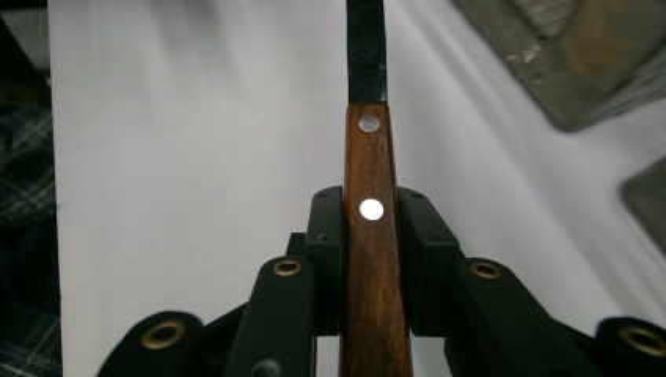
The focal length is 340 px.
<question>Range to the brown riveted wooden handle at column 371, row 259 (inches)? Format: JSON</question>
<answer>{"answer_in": 3.1}</answer>
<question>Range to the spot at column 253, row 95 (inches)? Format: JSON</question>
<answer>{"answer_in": 8.2}</answer>
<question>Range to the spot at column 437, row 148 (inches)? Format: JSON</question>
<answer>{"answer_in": 7.1}</answer>
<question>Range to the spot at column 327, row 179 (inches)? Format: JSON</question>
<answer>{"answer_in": 7.0}</answer>
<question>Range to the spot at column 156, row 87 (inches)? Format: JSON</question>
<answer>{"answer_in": 8.6}</answer>
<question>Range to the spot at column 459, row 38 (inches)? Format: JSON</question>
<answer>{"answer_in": 8.3}</answer>
